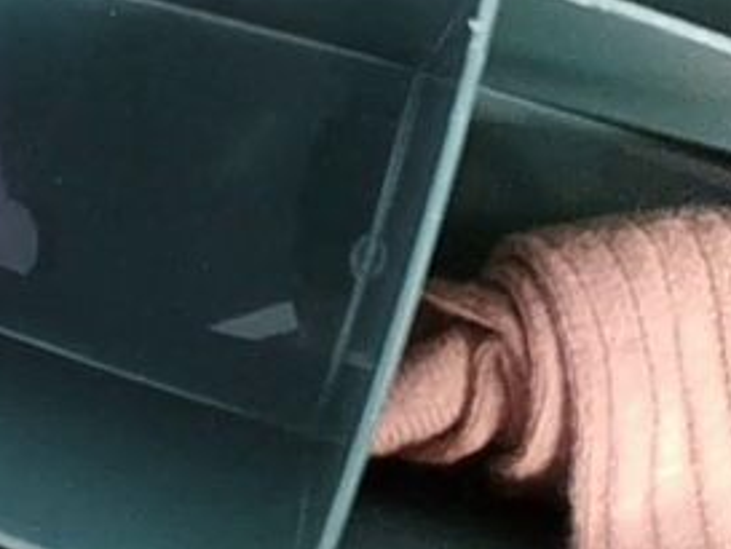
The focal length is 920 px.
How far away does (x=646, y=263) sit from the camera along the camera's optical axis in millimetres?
126

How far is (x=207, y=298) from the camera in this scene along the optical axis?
0.548 feet

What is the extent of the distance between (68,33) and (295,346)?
72mm

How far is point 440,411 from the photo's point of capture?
0.13 meters

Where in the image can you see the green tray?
[46,386]

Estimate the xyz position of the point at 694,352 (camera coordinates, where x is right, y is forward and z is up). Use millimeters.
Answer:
(45, 121, -11)

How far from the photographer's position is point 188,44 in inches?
6.27

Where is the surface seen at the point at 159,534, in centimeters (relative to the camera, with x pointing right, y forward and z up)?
(-2.2, 9.6, -2.9)

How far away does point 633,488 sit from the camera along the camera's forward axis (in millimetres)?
119

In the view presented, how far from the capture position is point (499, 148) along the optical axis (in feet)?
0.54

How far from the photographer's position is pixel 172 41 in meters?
0.16

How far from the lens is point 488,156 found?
0.16 metres
